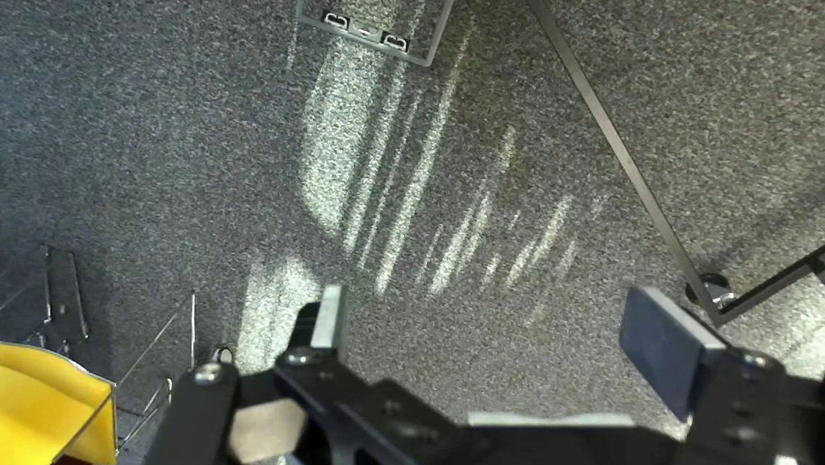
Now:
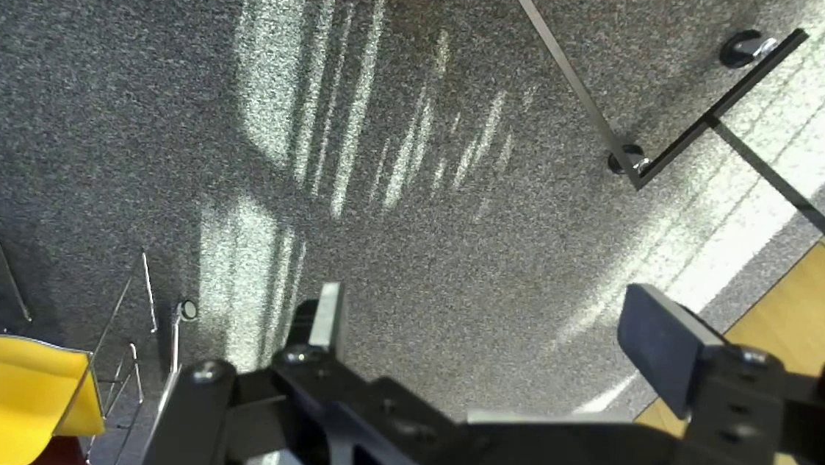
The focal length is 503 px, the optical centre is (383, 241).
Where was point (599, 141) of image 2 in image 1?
[677, 264]
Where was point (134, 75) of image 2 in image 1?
[210, 131]
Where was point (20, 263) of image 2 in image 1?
[88, 283]
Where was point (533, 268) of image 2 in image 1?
[588, 388]
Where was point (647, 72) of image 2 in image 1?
[741, 198]
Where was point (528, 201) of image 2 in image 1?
[588, 314]
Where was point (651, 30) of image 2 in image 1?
[749, 154]
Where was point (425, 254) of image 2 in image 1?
[468, 349]
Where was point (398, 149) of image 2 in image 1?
[450, 237]
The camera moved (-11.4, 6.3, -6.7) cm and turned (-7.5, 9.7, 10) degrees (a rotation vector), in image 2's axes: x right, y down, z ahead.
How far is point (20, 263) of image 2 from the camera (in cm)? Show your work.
In image 1: (88, 283)
Lens distortion: small
Corrected for the turn = (88, 283) rotated by (7.5, -9.7, -10) degrees = (-28, 283)
Disparity in x = -28 − 20 = -48 px
Pixels from centre = -28 − 383 = -411 px
Depth = (focal length × move right − pixels from centre × move ahead) ÷ disparity = (503 × (-11.4) − (-411) × (-6.7)) ÷ (-48) = (-5734.2 − 2753.7) ÷ (-48) = -8487.9 ÷ (-48) = 176.8 cm
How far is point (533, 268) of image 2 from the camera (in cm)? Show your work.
In image 1: (588, 388)
Lens distortion: small
Corrected for the turn = (588, 388) rotated by (7.5, -9.7, -10) degrees = (506, 286)
Disparity in x = 506 − 533 = -27 px
Pixels from centre = 506 − 383 = 123 px
Depth = (focal length × move right − pixels from centre × move ahead) ÷ disparity = (503 × (-11.4) − 123 × (-6.7)) ÷ (-27) = (-5734.2 − (-824.1)) ÷ (-27) = -4910.1 ÷ (-27) = 181.9 cm
